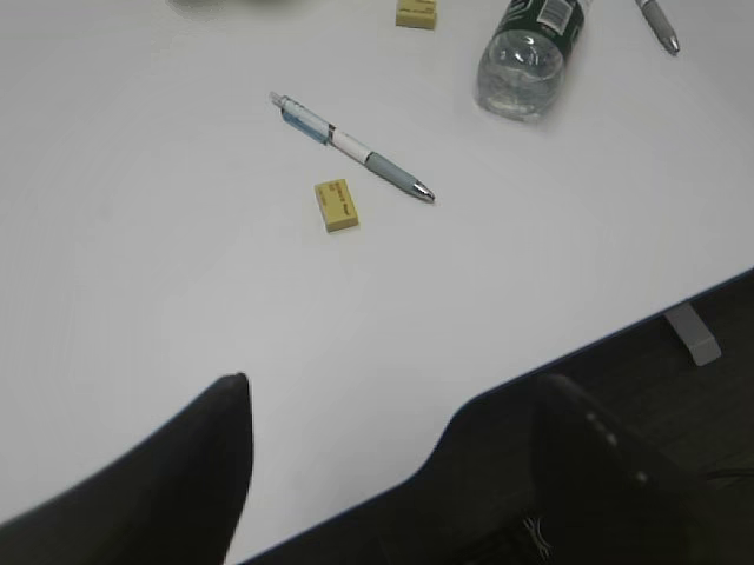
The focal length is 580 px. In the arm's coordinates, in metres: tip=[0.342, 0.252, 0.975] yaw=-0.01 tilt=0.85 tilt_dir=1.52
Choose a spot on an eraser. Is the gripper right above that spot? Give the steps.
Eraser: at (338, 206)
Going straight down, the gripper lands at: (364, 507)
Gap right in the image ≈ -0.021 m
Gap up in the image ≈ 0.180 m
Image right, in the arm's axes = (cos(yaw), sin(yaw)) = (cos(-0.01), sin(-0.01)) = (1.000, -0.010)
Image up, in the arm's axes = (-sin(yaw), cos(yaw)) = (0.010, 1.000)
Move = gap right · image right + gap up · image up = -0.021 · (1.000, -0.010) + 0.180 · (0.010, 1.000) = (-0.019, 0.180) m
Target = tip + move = (0.342, 0.252) + (-0.019, 0.180) = (0.323, 0.432) m
Distance to move = √((-0.019)² + 0.180²) = 0.181 m
Lined up (within 0.02 m)? 0.181 ≥ 0.02, so no
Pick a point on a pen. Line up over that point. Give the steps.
Pen: at (355, 148)
Going straight down, the gripper lands at: (364, 507)
Gap right in the image ≈ -0.011 m
Gap up in the image ≈ 0.231 m
Image right, in the arm's axes = (cos(yaw), sin(yaw)) = (cos(-0.01), sin(-0.01)) = (1.000, -0.010)
Image up, in the arm's axes = (-sin(yaw), cos(yaw)) = (0.010, 1.000)
Move = gap right · image right + gap up · image up = -0.011 · (1.000, -0.010) + 0.231 · (0.010, 1.000) = (-0.009, 0.231) m
Target = tip + move = (0.342, 0.252) + (-0.009, 0.231) = (0.333, 0.483) m
Distance to move = √((-0.009)² + 0.231²) = 0.231 m
Already lined up (within 0.02 m)? 0.231 ≥ 0.02, so no
